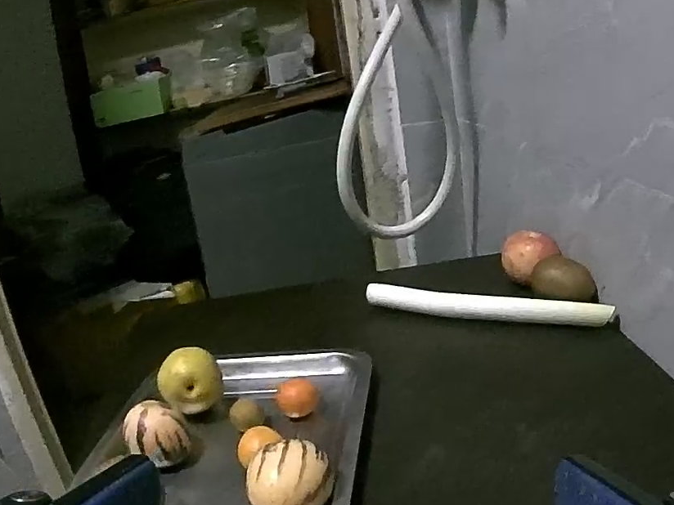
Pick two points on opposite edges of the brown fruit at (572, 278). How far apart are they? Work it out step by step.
Real size ≈ 6.4 cm
Edge pixels: (531, 273), (595, 281)
Size in pixels = √((595 - 531)² + (281 - 273)²) = 64 px
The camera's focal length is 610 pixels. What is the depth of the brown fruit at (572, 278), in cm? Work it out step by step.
Distance from the camera = focal length · real size / size in pixels = 610 · 6.4 / 64 = 61.0 cm
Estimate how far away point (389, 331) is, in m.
0.592
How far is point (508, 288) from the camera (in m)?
0.648
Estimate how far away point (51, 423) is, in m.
1.096
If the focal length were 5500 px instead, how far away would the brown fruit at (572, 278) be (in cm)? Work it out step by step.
Distance from the camera = focal length · real size / size in pixels = 5500 · 6.4 / 64 = 550.0 cm
